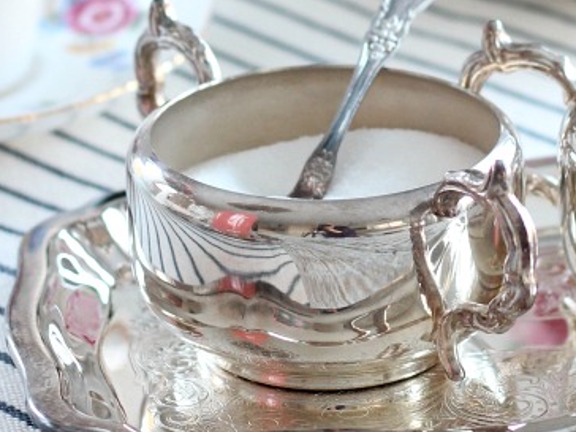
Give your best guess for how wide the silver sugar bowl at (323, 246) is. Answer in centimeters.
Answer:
The width across the silver sugar bowl at (323, 246) works out to 8.5 centimeters.
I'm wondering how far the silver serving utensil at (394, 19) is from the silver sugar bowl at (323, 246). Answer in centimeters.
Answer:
Taking depth into account, the silver sugar bowl at (323, 246) and the silver serving utensil at (394, 19) are 8.9 centimeters apart.
